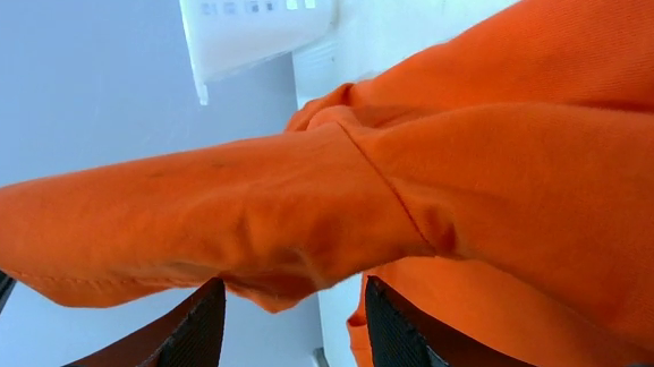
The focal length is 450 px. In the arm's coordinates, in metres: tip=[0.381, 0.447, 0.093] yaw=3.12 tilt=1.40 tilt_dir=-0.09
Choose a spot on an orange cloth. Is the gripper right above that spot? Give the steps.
Orange cloth: at (478, 175)
Where the gripper would land: (296, 280)
Error right in the picture ≈ 0.017 m
Error up in the picture ≈ 0.054 m
Picture right, in the arm's axes = (cos(yaw), sin(yaw)) = (cos(3.12), sin(3.12)) = (-1.000, 0.022)
Picture up, in the arm's axes = (-sin(yaw), cos(yaw)) = (-0.022, -1.000)
Move = error right * picture right + error up * picture up = 0.017 * (-1.000, 0.022) + 0.054 * (-0.022, -1.000) = (-0.018, -0.054) m
New position = tip + move = (0.381, 0.447) + (-0.018, -0.054) = (0.363, 0.393) m
Length of the move = sqrt((-0.018)^2 + (-0.054)^2) = 0.057 m
Lined up (within 0.02 m)? 0.057 >= 0.02, so no
